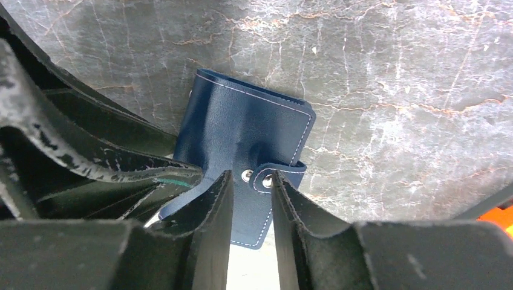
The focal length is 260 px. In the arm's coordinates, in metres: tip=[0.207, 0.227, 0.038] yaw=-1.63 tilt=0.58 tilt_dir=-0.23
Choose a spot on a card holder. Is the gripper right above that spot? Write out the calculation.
Card holder: at (244, 131)
Going straight down, the gripper lands at: (250, 169)
Error right in the picture ≈ -0.003 m
Error up in the picture ≈ 0.022 m
Picture right, in the arm's axes = (cos(yaw), sin(yaw)) = (cos(-1.63), sin(-1.63)) = (-0.059, -0.998)
Picture up, in the arm's axes = (-sin(yaw), cos(yaw)) = (0.998, -0.059)
Move = error right · picture right + error up · picture up = -0.003 · (-0.059, -0.998) + 0.022 · (0.998, -0.059) = (0.022, 0.002) m
New position = tip + move = (0.207, 0.227) + (0.022, 0.002) = (0.229, 0.229) m
Distance to move = √(0.022² + 0.002²) = 0.022 m
Lined up (within 0.02 m)? 0.022 ≥ 0.02, so no
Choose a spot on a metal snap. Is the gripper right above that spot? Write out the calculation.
Metal snap: at (246, 174)
Going straight down, the gripper lands at: (250, 169)
Error right in the picture ≈ -0.003 m
Error up in the picture ≈ -0.006 m
Picture right, in the arm's axes = (cos(yaw), sin(yaw)) = (cos(-1.63), sin(-1.63)) = (-0.059, -0.998)
Picture up, in the arm's axes = (-sin(yaw), cos(yaw)) = (0.998, -0.059)
Move = error right · picture right + error up · picture up = -0.003 · (-0.059, -0.998) + (-0.006) · (0.998, -0.059) = (-0.006, 0.003) m
New position = tip + move = (0.207, 0.227) + (-0.006, 0.003) = (0.201, 0.230) m
Distance to move = √((-0.006)² + 0.003²) = 0.007 m
Lined up (within 0.02 m)? 0.007 < 0.02, so yes
